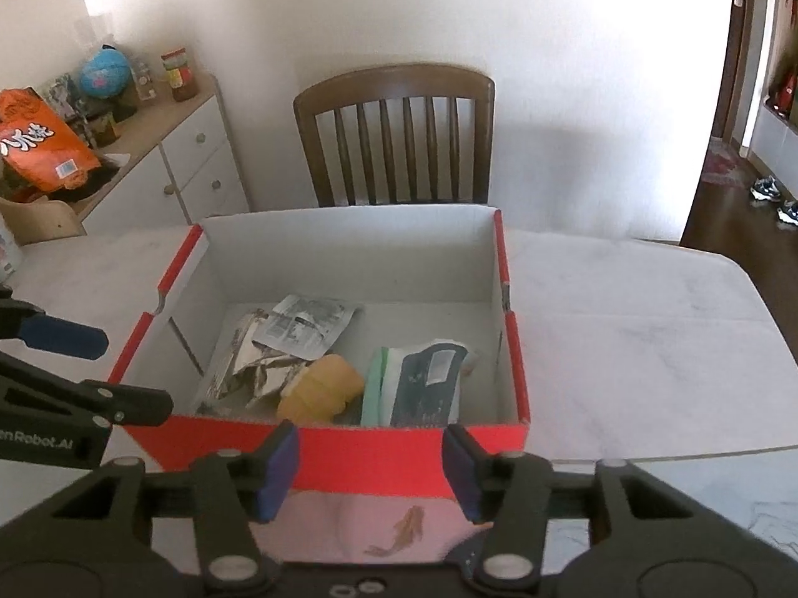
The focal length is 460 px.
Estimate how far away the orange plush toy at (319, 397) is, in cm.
34.1
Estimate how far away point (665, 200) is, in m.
1.08
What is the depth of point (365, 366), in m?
0.41
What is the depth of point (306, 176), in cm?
123.0
